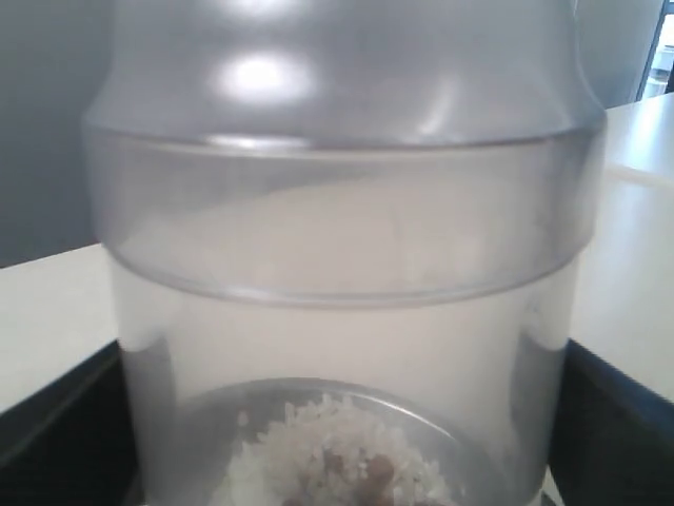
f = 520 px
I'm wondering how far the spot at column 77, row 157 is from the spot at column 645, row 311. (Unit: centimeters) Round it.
72 centimeters
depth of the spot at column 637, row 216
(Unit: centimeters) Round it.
61 centimeters
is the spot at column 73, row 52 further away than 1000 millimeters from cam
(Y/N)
N
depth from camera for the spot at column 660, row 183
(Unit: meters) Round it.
0.71 meters
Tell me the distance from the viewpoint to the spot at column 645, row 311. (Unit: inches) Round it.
17 inches
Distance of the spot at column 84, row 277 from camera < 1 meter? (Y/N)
Y
